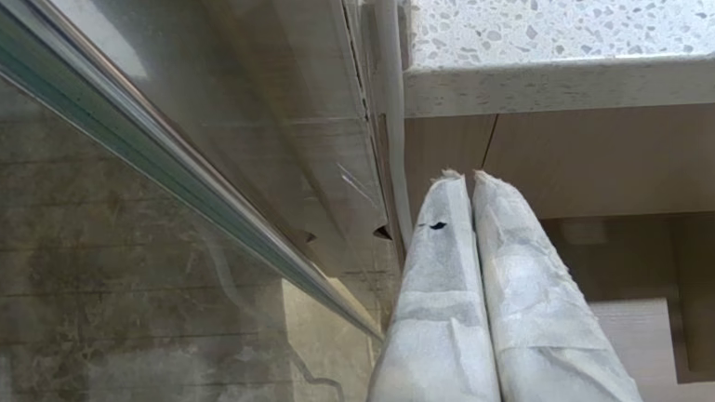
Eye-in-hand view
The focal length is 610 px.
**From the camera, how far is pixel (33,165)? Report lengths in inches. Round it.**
The depth is 42 inches.

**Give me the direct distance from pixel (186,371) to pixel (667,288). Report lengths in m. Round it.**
I get 0.71 metres.

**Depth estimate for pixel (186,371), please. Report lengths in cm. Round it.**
Maybe 95 centimetres.

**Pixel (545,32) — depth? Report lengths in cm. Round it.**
21 centimetres or so.

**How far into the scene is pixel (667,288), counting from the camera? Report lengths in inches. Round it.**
Its depth is about 27 inches.

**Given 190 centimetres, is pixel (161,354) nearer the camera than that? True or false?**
True

